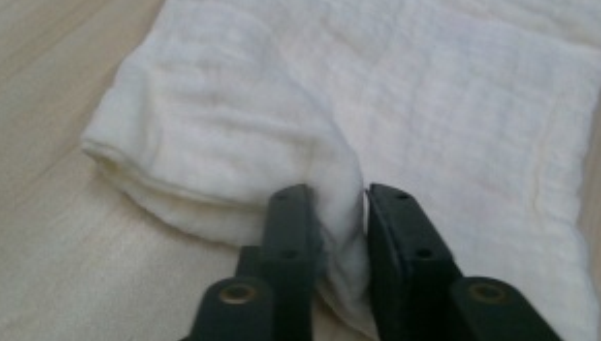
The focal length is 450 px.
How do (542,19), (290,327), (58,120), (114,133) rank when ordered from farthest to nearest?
1. (542,19)
2. (58,120)
3. (114,133)
4. (290,327)

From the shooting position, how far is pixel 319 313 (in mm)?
105

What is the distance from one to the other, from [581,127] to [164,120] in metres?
0.146

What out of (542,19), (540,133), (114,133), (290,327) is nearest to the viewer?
(290,327)

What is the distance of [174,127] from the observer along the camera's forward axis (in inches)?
3.83

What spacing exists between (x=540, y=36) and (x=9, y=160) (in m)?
0.188

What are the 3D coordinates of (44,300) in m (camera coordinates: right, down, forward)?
(-0.057, 0.029, 0.097)

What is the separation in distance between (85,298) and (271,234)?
5.1 cm

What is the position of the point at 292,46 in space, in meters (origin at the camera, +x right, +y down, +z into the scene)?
(-0.003, -0.037, 0.138)

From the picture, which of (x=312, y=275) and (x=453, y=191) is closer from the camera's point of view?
(x=312, y=275)

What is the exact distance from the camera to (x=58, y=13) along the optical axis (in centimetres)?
13.1

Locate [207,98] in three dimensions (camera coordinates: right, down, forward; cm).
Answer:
(-2.1, -1.6, 10.0)

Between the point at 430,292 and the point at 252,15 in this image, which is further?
the point at 252,15

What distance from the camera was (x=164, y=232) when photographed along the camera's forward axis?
0.350ft

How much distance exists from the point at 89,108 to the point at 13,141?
0.066 ft

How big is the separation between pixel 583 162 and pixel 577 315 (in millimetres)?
72

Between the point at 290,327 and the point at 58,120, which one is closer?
the point at 290,327

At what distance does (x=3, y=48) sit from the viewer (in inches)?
4.78

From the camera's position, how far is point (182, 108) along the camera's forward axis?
99 mm

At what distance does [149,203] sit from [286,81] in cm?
4.3

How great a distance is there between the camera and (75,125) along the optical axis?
0.385ft

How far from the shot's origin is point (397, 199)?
0.301 feet

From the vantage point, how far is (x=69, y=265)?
10.2 cm
